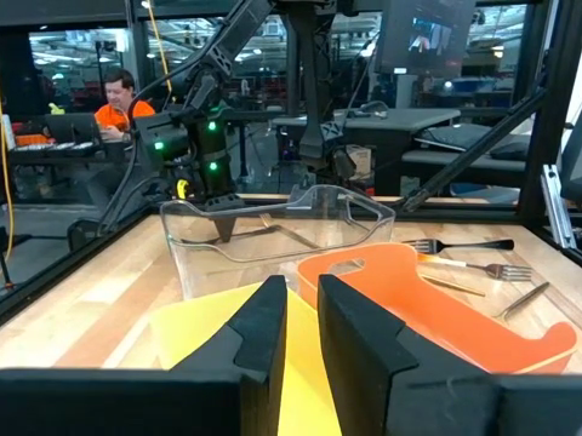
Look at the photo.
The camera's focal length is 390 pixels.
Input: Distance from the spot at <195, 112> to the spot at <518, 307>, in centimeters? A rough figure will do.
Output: 47 cm
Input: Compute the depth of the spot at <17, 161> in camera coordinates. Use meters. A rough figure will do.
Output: 2.05 m
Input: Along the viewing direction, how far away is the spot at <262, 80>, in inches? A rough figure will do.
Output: 126 in
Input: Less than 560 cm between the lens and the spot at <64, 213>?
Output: Yes
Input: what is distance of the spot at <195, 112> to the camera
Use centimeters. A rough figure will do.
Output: 53 cm
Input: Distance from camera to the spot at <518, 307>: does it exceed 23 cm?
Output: Yes
